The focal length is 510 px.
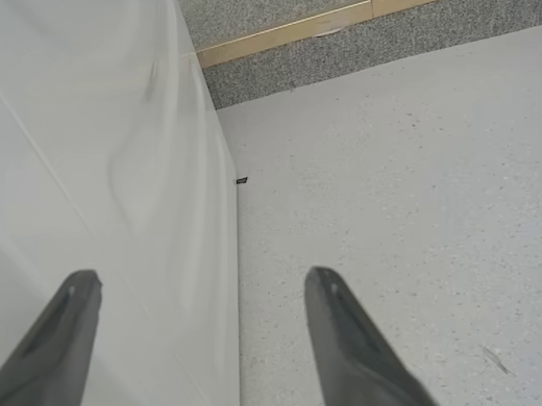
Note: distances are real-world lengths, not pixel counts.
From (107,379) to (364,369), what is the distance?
0.21 m

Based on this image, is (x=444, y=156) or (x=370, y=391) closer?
(x=370, y=391)

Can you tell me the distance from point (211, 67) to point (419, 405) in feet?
2.59

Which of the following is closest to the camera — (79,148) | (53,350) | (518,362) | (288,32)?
(53,350)

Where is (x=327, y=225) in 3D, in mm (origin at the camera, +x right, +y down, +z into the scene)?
(69, 29, 655)

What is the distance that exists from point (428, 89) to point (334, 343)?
777 millimetres

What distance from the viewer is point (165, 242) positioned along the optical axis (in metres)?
0.36

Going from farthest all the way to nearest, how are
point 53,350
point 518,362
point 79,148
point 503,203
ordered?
point 503,203 → point 518,362 → point 79,148 → point 53,350

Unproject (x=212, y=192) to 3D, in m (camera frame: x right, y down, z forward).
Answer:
(-0.063, -0.011, 0.546)

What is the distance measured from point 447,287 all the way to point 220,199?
0.26m

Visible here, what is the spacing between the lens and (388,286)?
574 mm

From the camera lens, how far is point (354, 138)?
2.497ft

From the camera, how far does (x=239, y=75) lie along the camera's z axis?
0.84m

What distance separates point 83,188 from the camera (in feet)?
0.82

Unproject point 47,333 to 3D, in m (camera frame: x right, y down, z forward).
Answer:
(-0.038, 0.022, 0.082)

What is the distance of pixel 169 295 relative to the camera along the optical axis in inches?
13.76

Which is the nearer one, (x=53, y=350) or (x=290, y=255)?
(x=53, y=350)

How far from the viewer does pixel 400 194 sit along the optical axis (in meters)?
0.67

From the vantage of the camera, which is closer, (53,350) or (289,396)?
(53,350)

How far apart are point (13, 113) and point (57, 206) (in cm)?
4.6

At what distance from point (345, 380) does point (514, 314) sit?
0.49m

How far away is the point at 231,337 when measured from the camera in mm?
507

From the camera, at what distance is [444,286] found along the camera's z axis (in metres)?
0.56
